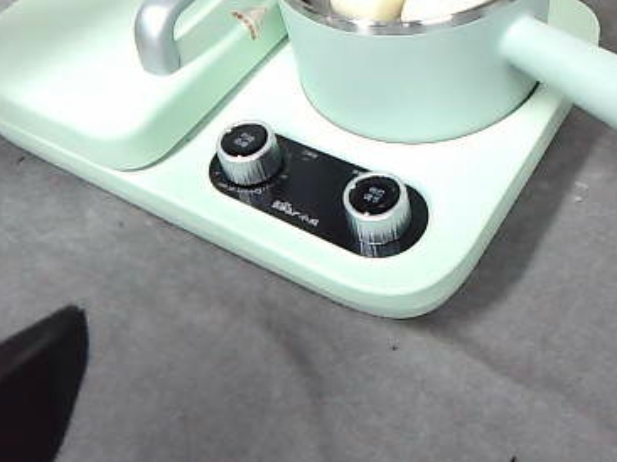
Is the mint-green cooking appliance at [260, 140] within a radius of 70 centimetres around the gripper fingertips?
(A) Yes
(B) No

A

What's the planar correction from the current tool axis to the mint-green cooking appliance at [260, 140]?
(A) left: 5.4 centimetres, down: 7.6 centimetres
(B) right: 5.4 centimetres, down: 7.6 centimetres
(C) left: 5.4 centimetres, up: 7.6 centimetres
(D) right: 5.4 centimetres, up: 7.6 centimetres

A

